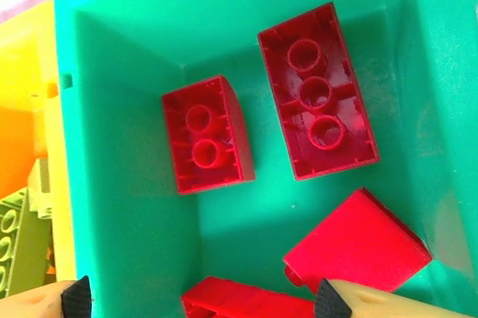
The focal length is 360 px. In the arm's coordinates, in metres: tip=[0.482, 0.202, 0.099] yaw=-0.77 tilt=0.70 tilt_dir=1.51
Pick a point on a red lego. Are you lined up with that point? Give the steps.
Red lego: at (314, 86)
Spot straight below the gripper: (287, 247)
Offset right in the image: about 0.017 m
Offset up in the image: about 0.068 m
Image right, in the arm's axes = (cos(yaw), sin(yaw)) = (cos(-0.77), sin(-0.77)) = (0.718, -0.696)
Image up, in the arm's axes = (-sin(yaw), cos(yaw)) = (0.696, 0.718)
Move = offset right * image right + offset up * image up = 0.017 * (0.718, -0.696) + 0.068 * (0.696, 0.718) = (0.060, 0.037) m
Goal = tip + move = (0.482, 0.202) + (0.060, 0.037) = (0.542, 0.239) m
Distance to move = sqrt(0.060^2 + 0.037^2) = 0.070 m
Lined up (within 0.02 m)? 0.070 >= 0.02, so no
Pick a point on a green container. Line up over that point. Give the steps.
Green container: at (169, 17)
Spot straight below the gripper: (287, 247)
Offset right in the image: about -0.033 m
Offset up in the image: about 0.096 m
Image right, in the arm's axes = (cos(yaw), sin(yaw)) = (cos(-0.77), sin(-0.77)) = (0.718, -0.696)
Image up, in the arm's axes = (-sin(yaw), cos(yaw)) = (0.696, 0.718)
Move = offset right * image right + offset up * image up = -0.033 * (0.718, -0.696) + 0.096 * (0.696, 0.718) = (0.043, 0.092) m
Goal = tip + move = (0.482, 0.202) + (0.043, 0.092) = (0.525, 0.294) m
Distance to move = sqrt(0.043^2 + 0.092^2) = 0.102 m
Lined up to begin with (within 0.02 m)? 0.102 >= 0.02, so no
